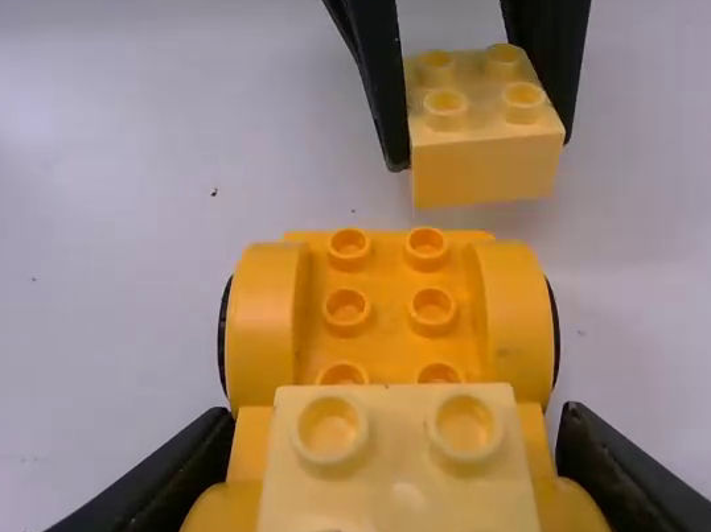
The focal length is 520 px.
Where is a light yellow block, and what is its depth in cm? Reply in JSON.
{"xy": [411, 469], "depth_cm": 6.3}
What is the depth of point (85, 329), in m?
0.127
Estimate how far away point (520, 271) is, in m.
0.094
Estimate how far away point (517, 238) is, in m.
0.139
